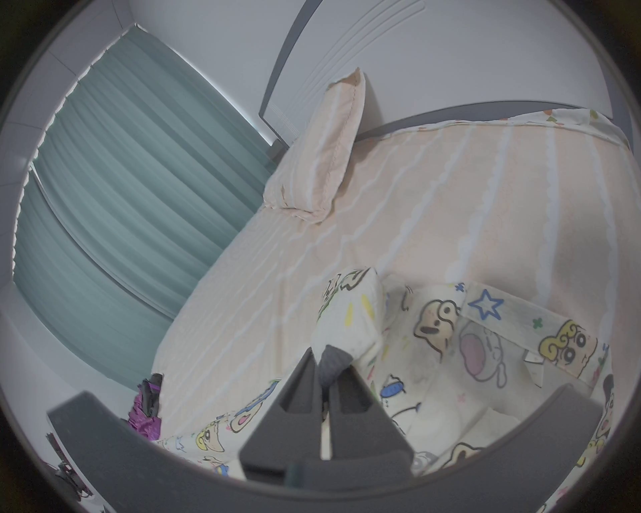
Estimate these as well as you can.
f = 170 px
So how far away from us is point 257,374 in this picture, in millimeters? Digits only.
205
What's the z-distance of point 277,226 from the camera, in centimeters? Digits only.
52.7
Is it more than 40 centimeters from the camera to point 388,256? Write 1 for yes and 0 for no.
0
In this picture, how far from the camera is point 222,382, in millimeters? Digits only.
241
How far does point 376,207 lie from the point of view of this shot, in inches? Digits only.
10.3
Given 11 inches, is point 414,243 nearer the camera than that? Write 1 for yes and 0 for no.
1
